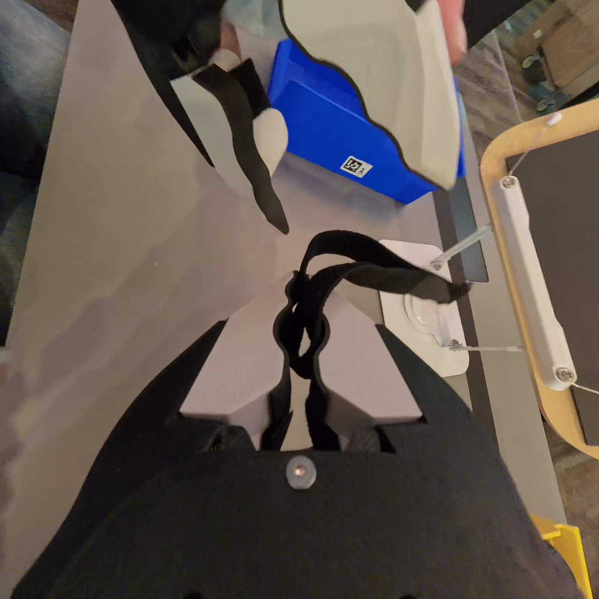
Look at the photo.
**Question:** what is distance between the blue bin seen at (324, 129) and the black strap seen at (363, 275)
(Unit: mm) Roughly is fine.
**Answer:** The blue bin seen at (324, 129) and the black strap seen at (363, 275) are 304 millimeters apart.

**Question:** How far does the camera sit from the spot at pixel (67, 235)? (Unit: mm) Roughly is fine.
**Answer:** From where the picture was taken, the spot at pixel (67, 235) is about 249 millimeters away.

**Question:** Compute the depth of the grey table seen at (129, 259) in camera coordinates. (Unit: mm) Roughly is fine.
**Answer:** The estimated depth of the grey table seen at (129, 259) from the camera is 266 millimeters.

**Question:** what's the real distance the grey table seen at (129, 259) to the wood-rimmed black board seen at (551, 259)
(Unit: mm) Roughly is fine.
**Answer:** Going straight from the grey table seen at (129, 259) to the wood-rimmed black board seen at (551, 259) covers 423 millimeters.

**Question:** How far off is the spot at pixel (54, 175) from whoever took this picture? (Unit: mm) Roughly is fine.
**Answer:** The z-distance from the camera to the spot at pixel (54, 175) is 255 millimeters.

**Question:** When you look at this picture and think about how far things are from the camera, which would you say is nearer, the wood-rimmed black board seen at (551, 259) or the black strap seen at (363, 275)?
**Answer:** Checking the wood-rimmed black board seen at (551, 259) against the black strap seen at (363, 275), the one with less depth is the black strap.

